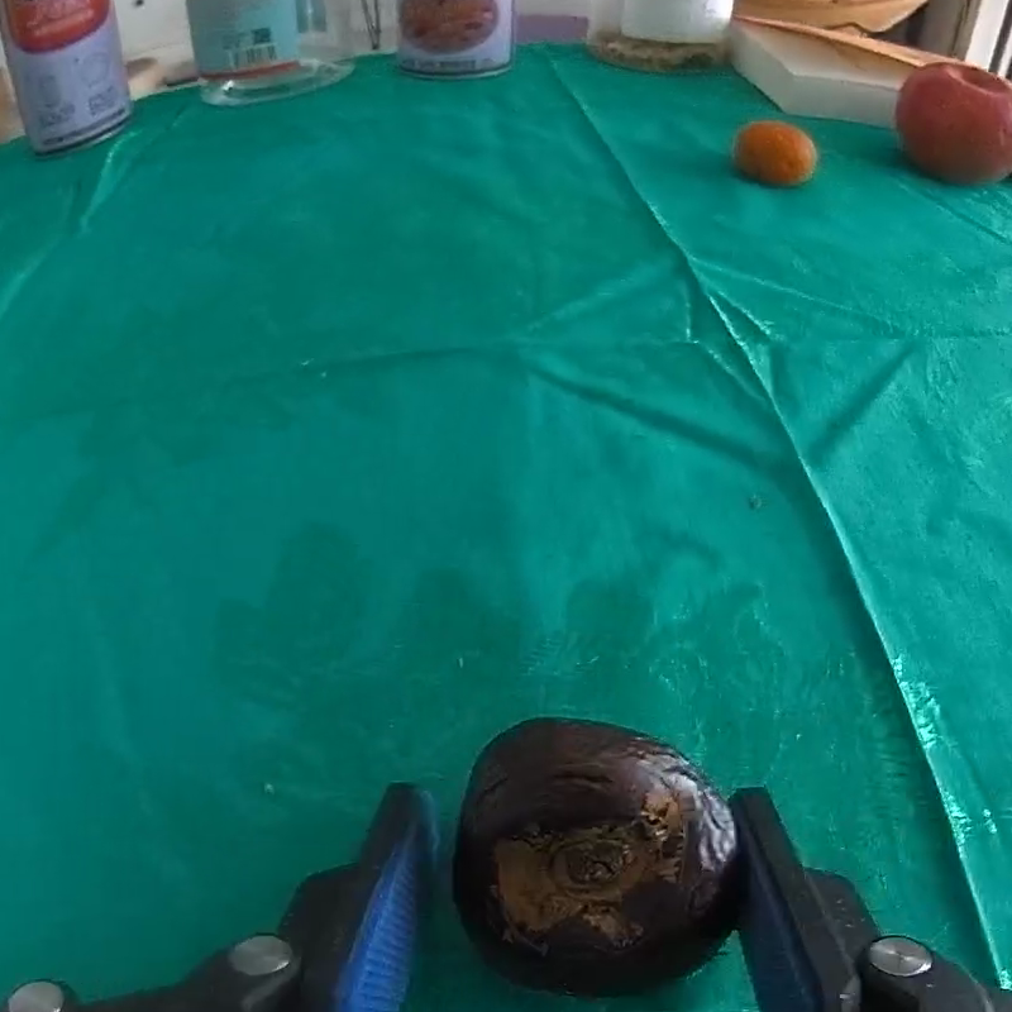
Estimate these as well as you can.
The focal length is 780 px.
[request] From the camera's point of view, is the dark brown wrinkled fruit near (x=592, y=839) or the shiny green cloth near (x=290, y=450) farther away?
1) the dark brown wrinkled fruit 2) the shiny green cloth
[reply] 2) the shiny green cloth
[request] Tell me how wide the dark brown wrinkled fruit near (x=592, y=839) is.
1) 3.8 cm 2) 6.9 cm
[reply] 1) 3.8 cm
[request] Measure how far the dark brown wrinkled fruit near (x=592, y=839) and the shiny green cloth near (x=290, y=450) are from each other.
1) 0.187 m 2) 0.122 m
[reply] 2) 0.122 m
